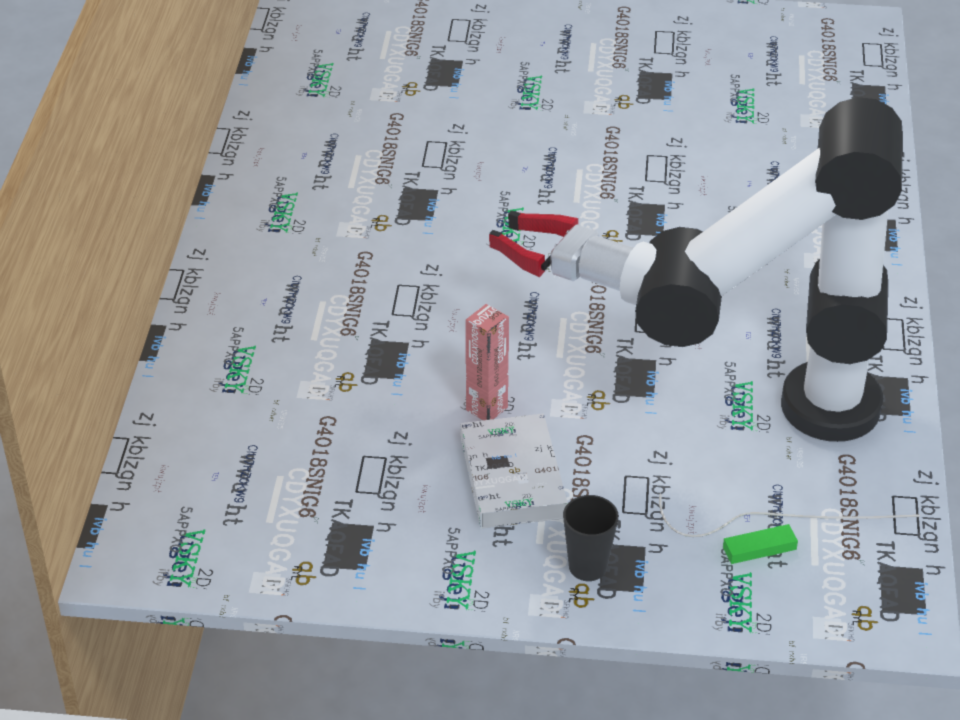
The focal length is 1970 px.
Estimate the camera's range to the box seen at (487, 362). 9.1 ft.
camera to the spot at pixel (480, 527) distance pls 8.8 ft.
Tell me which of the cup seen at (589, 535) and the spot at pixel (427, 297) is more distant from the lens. The spot at pixel (427, 297).
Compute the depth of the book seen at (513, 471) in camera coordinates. 9.0 ft.
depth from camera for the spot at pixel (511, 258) 8.9 ft.
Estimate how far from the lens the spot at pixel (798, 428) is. 9.3 ft.
